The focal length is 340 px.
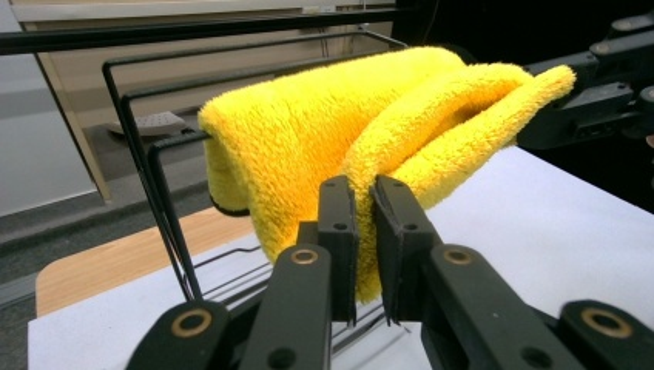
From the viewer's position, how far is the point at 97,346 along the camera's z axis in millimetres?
317

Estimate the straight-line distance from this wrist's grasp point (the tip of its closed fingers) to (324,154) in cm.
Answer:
3.3

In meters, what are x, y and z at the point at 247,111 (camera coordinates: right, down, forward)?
(-0.030, -0.028, 0.127)

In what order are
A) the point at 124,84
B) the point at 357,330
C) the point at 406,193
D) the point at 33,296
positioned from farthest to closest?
the point at 124,84 > the point at 33,296 > the point at 357,330 > the point at 406,193

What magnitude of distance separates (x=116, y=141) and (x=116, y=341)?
164.7 cm

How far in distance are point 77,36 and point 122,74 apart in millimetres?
424

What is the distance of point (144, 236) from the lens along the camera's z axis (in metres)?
0.45

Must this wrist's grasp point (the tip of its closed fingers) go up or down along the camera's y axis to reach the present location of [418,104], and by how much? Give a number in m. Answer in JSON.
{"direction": "up", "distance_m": 0.041}

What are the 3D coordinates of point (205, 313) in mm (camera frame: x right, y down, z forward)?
(-21, 22, 57)

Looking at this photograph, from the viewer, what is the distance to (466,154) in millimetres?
120

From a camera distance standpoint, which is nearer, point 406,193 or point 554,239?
point 406,193

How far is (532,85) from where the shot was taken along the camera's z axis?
13.3 cm

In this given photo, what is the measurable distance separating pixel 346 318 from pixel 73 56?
134.3 cm

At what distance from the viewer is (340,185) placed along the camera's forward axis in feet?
0.33

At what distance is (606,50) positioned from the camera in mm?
156

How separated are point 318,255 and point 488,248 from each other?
451mm

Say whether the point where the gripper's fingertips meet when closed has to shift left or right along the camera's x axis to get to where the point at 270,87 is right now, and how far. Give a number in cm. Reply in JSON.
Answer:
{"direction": "left", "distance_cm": 3.3}

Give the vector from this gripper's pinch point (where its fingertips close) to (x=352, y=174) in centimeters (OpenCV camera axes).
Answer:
(-0.1, -1.1, -0.4)

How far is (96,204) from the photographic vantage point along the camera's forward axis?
1304 mm

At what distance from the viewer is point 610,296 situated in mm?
406

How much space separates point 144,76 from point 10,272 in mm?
777

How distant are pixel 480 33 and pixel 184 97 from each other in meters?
1.23

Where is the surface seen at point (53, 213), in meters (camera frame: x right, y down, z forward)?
(-1.010, 0.104, 1.222)

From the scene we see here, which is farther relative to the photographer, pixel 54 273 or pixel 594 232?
pixel 594 232

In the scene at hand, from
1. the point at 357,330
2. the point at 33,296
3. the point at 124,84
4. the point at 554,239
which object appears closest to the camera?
the point at 357,330

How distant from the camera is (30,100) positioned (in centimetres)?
102.0
